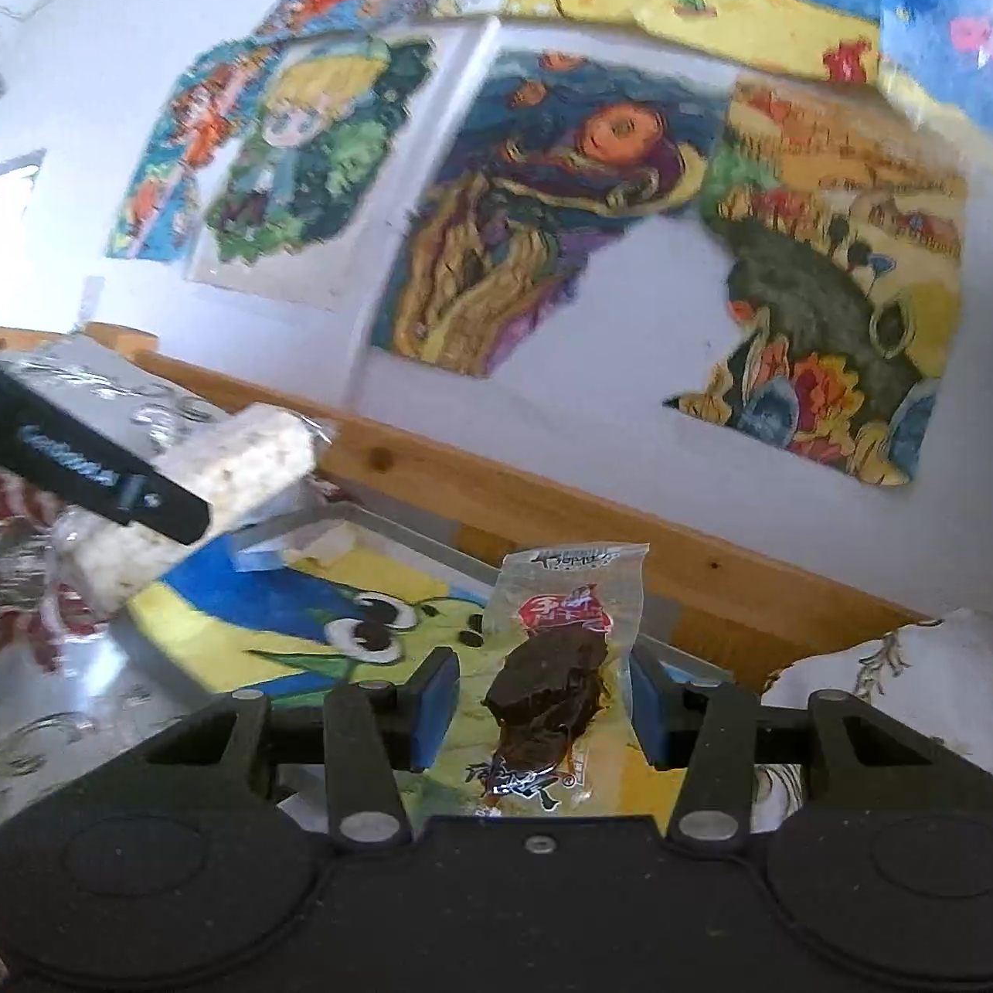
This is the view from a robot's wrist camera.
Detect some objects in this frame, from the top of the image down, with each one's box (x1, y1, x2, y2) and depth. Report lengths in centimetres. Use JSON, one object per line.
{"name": "colorful painting", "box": [206, 38, 432, 265], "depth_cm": 52.3}
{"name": "colorful painting", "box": [106, 42, 279, 261], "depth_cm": 55.6}
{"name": "colorful painting", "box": [372, 53, 727, 376], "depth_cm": 47.7}
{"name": "colorful painting", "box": [667, 82, 966, 485], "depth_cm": 42.6}
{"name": "colorful painting", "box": [128, 539, 682, 825], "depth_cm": 35.2}

